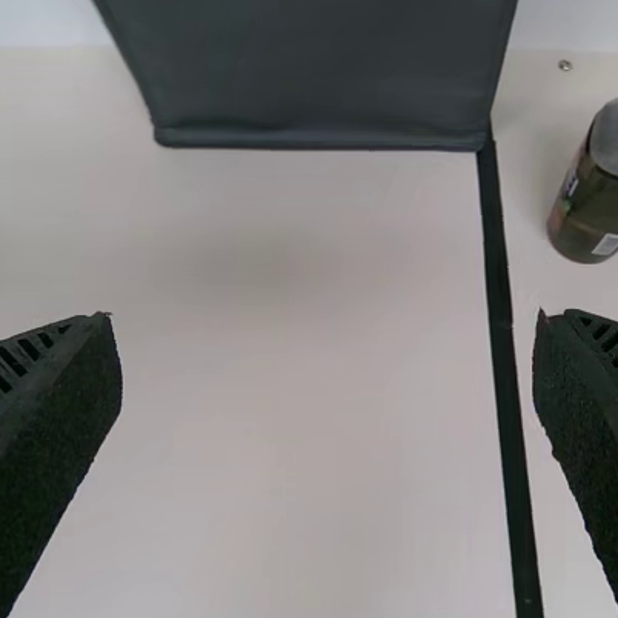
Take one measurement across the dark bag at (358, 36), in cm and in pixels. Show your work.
Real span ≈ 28.6 cm
Edges: (114, 36), (508, 36)
Apparent span = 508 - 114 = 394 px
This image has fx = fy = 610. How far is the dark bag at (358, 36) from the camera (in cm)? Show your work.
Depth = focal length * real span / apparent span = 610 * 28.6 / 394 = 44.3 cm
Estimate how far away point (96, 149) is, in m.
0.537
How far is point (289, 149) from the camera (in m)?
0.538
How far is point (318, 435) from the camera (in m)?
0.430
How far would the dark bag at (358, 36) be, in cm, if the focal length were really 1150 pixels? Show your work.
Depth = focal length * real span / apparent span = 1150 * 28.6 / 394 = 83.5 cm
